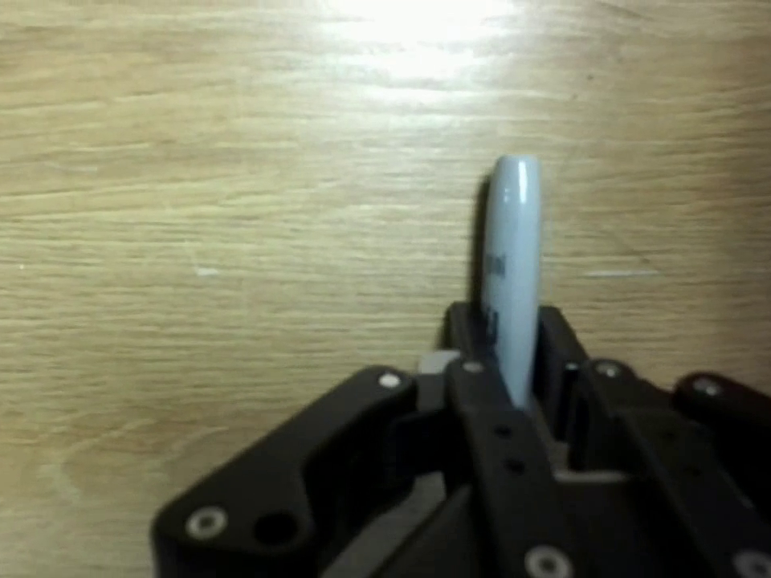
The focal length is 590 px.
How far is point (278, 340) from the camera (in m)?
0.182
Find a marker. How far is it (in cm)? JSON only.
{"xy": [511, 241], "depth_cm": 15.5}
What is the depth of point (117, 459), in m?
0.186
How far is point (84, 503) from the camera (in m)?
0.188
